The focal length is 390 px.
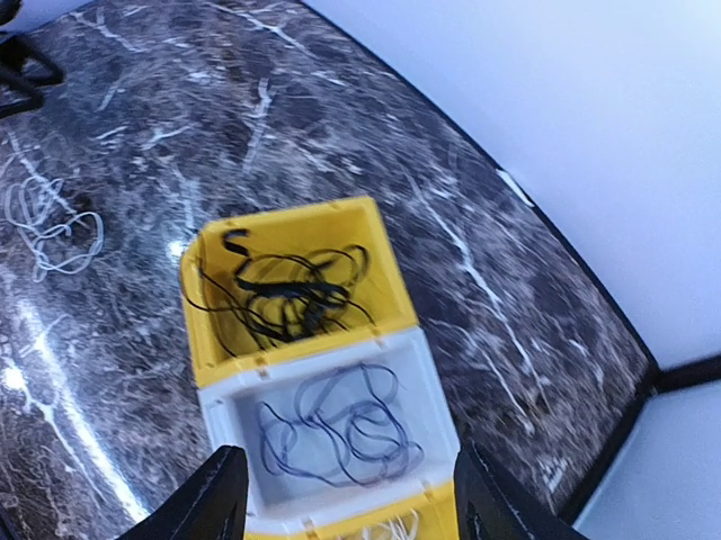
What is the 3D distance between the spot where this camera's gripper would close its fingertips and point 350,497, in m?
0.179

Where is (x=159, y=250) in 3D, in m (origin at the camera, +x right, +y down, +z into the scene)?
(-0.192, -0.021, 0.356)

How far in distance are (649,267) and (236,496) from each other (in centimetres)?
51.8

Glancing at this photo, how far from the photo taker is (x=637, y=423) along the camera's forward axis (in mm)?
405

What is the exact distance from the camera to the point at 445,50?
18.18 inches

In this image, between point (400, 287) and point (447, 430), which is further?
point (400, 287)

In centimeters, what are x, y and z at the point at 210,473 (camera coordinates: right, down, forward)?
(-3.2, 4.7, 7.7)

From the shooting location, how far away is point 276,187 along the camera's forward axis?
0.409 metres

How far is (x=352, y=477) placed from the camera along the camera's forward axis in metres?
0.303

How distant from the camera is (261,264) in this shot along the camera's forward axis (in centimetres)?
33.9

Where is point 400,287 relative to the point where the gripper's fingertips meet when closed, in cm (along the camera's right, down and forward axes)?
(3.9, -3.9, 21.0)

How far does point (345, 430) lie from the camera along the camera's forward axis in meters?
0.320

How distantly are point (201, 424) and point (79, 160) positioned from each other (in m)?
0.342

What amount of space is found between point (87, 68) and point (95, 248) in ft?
1.078

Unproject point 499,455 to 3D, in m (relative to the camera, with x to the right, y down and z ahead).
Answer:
(0.150, 0.185, 0.339)

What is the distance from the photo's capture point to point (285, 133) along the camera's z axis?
44.1 centimetres

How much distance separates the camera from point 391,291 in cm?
30.4

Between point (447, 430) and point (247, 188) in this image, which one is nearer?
point (447, 430)

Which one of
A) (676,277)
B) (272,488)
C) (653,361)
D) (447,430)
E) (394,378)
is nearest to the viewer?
(447,430)

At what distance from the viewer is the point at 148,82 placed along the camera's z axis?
440 millimetres

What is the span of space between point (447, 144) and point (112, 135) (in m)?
0.434

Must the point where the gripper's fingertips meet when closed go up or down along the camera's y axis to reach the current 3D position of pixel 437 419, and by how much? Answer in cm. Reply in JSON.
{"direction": "down", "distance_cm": 5.8}

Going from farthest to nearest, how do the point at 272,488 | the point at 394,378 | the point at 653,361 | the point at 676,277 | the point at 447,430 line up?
the point at 653,361 > the point at 676,277 > the point at 394,378 > the point at 272,488 > the point at 447,430

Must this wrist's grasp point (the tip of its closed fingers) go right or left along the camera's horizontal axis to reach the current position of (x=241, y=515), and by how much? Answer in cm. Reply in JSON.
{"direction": "left", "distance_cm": 3.1}

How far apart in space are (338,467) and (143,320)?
0.733ft

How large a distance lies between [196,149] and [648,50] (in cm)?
50.6

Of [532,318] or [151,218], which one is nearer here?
[151,218]
